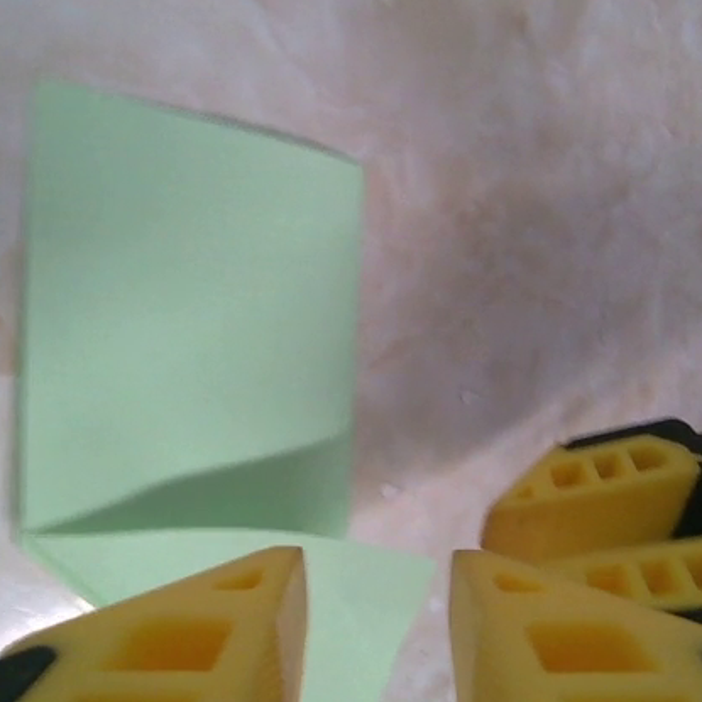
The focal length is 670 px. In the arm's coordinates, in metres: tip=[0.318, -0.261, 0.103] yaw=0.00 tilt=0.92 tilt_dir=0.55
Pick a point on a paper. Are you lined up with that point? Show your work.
Paper: at (183, 301)
Spot straight below the gripper: (93, 479)
Offset right in the image ≈ 0.023 m
Offset up in the image ≈ 0.042 m
Image right, in the arm's axes = (cos(yaw), sin(yaw)) = (cos(0.00), sin(0.00)) = (1.000, 0.000)
Image up, in the arm's axes = (-sin(yaw), cos(yaw)) = (0.000, 1.000)
Move = offset right · image right + offset up · image up = 0.023 · (1.000, 0.000) + 0.042 · (0.000, 1.000) = (0.023, 0.042) m
Target = tip + move = (0.318, -0.261) + (0.023, 0.042) = (0.341, -0.219) m
Distance to move = √(0.023² + 0.042²) = 0.048 m
Lined up (within 0.02 m)? 0.048 ≥ 0.02, so no
